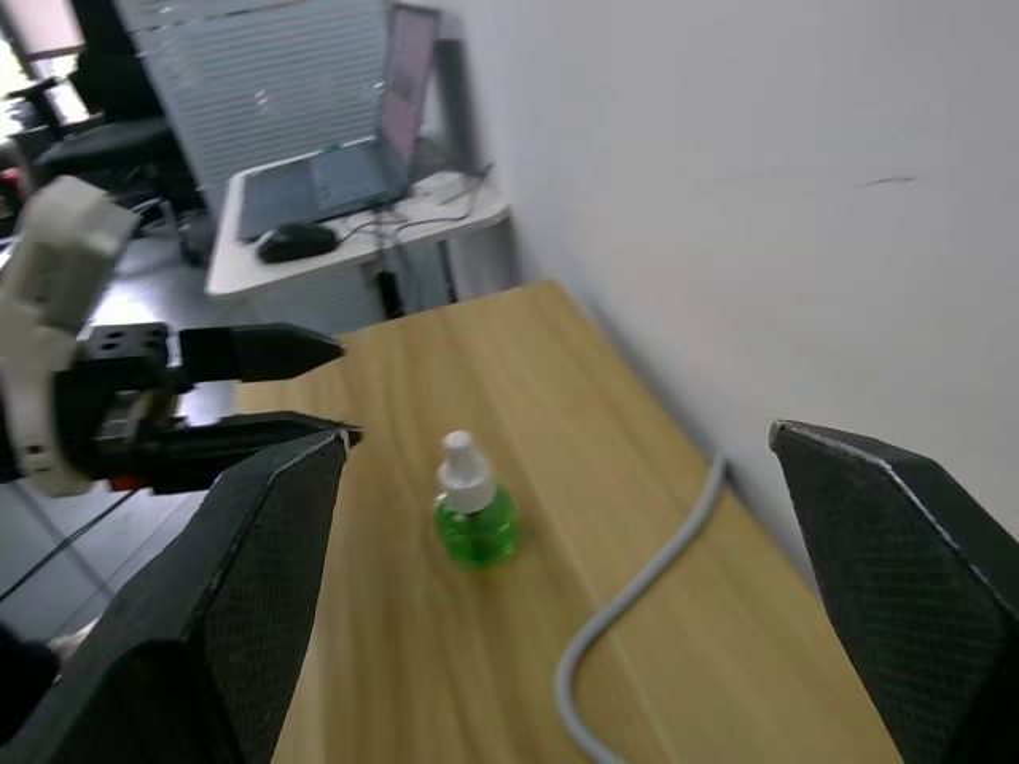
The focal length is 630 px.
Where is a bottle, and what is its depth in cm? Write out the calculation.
Position in the image: (475, 510)
Endpoints: (435, 516), (497, 485)
Size in the image = √((497 - 435)² + (516 - 485)²) = 69 px
True size ≈ 3.6 cm
Distance from the camera = focal length · true size / size in the image = 630 · 3.6 / 69 = 32.9 cm
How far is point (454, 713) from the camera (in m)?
0.28
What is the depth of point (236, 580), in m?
0.06
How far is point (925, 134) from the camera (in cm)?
19.1
